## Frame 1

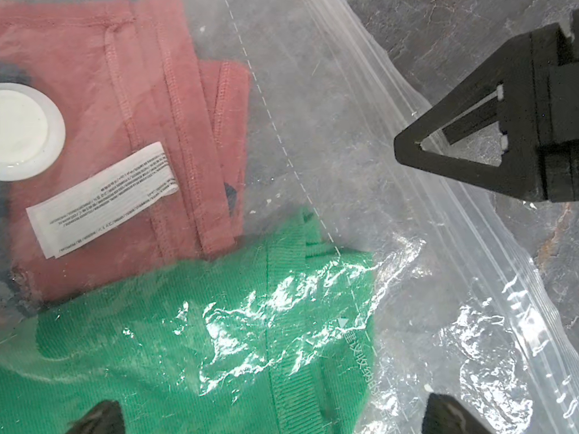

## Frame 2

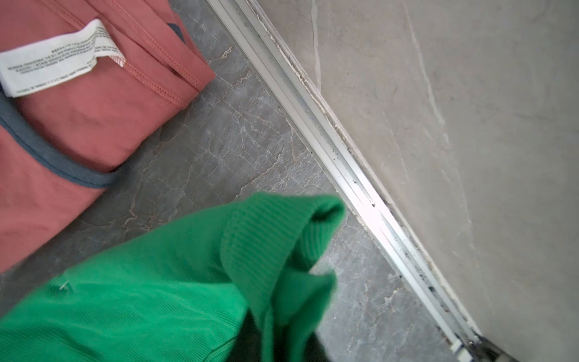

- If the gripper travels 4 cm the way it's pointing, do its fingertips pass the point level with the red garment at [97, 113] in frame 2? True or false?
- False
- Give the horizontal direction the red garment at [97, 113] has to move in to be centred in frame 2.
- Right
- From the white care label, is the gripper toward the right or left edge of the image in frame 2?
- Right
